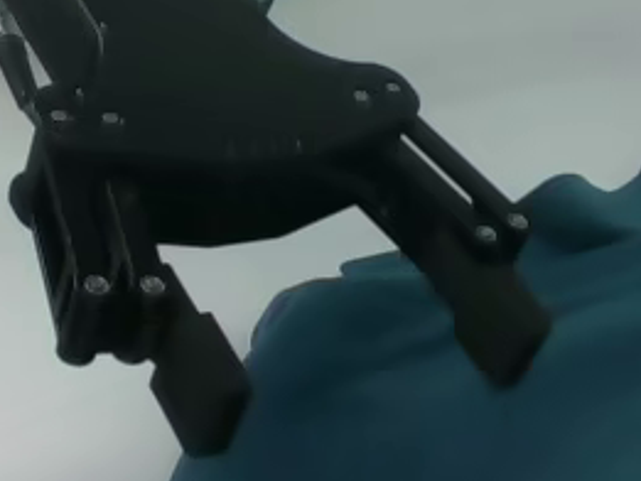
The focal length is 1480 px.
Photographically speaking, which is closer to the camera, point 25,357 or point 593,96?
point 25,357

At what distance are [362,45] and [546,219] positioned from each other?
0.756 feet

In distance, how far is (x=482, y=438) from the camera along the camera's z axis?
1.487 feet

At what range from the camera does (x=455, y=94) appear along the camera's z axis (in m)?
0.697

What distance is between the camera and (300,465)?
0.449m

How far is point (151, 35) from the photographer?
12.73 inches

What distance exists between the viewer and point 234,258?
581 millimetres

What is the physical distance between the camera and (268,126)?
31.4cm

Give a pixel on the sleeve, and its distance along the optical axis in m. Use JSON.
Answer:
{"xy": [617, 224], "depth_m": 0.558}

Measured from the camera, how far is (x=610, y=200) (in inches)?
22.74

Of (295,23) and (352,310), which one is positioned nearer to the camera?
(352,310)

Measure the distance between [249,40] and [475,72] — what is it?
1.311 ft

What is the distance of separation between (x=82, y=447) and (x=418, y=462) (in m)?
0.112

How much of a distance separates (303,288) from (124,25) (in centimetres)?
22.2

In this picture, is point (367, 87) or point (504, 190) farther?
point (504, 190)

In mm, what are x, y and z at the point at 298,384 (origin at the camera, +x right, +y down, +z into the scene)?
(-7, 46, 482)

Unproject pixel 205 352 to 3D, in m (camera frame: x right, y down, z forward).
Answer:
(-0.022, 0.021, 0.282)

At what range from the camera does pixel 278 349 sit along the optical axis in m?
0.497
